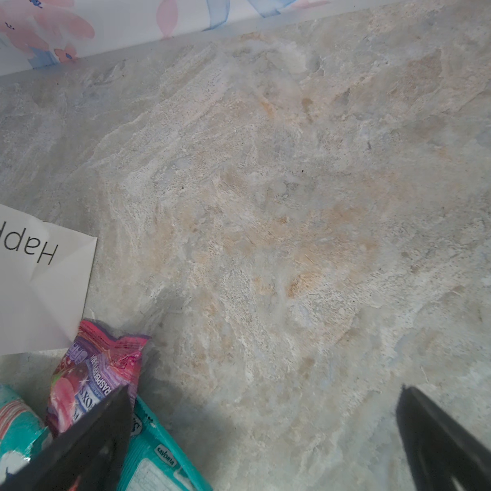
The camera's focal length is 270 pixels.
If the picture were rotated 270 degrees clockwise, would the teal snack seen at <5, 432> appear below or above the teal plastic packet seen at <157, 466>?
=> below
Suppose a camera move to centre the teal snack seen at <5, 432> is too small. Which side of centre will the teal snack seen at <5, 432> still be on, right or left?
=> left
